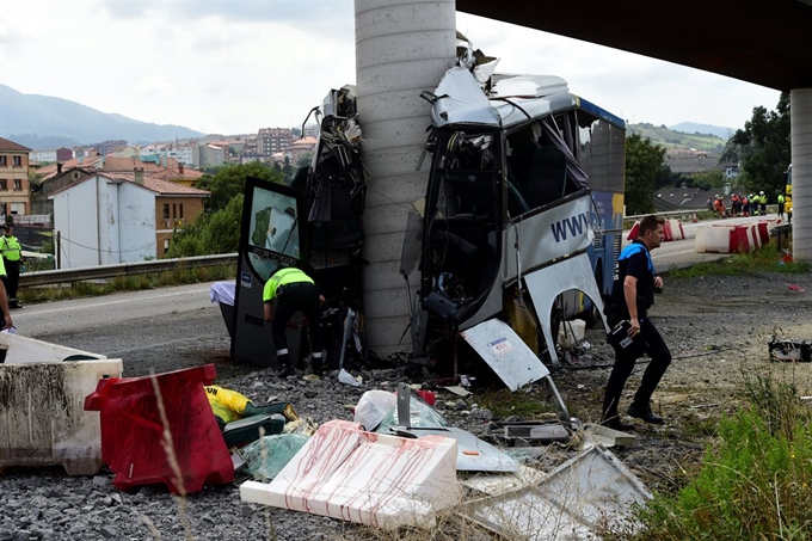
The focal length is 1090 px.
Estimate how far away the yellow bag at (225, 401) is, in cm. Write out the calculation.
Opposite edges: (209, 402), (251, 402)
Actual size ~ 31.4 cm
Apparent size = 251 - 209 = 42 px
Depth = focal length * actual size / apparent size = 1090 * 31.4 / 42 = 814.9 cm
